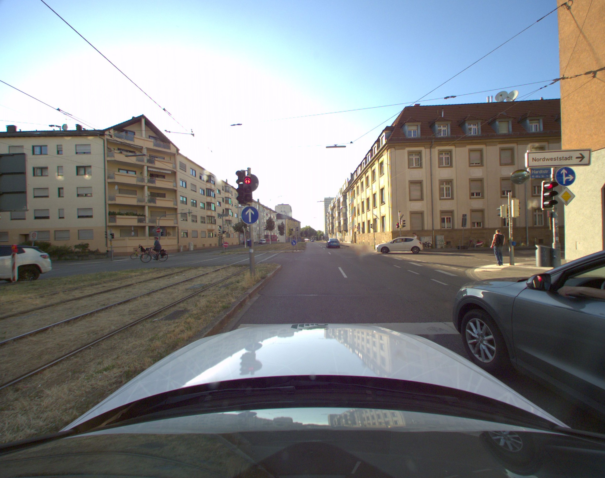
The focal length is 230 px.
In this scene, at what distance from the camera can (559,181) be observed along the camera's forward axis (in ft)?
22.8

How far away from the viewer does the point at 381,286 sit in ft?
23.2

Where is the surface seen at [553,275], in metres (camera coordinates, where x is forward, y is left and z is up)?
(2.37, -2.58, -0.39)

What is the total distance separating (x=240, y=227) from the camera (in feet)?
122

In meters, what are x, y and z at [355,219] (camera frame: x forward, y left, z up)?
(44.07, -9.51, 3.48)

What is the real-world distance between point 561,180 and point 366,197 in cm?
2876

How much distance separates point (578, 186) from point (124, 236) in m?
41.8

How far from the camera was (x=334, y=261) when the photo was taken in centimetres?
1421

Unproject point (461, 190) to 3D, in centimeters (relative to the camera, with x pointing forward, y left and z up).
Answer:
(2472, -1693, 506)

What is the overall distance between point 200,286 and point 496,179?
30.7 meters

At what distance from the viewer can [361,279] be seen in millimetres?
8291

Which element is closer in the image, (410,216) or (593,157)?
(593,157)

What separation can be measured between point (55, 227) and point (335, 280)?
40.2 meters

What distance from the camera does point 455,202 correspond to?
2478 centimetres

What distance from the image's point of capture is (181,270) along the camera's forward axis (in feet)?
37.7

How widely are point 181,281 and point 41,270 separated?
7.82 meters

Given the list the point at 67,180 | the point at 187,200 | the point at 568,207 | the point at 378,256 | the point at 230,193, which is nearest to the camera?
the point at 568,207

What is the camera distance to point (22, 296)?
6.38 metres

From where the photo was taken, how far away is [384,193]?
88.9 feet

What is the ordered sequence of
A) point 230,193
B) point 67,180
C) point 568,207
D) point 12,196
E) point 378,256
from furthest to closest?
point 230,193, point 67,180, point 378,256, point 568,207, point 12,196

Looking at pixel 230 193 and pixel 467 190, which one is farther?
pixel 230 193

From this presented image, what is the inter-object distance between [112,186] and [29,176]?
1153 inches

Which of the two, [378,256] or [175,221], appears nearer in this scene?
[378,256]
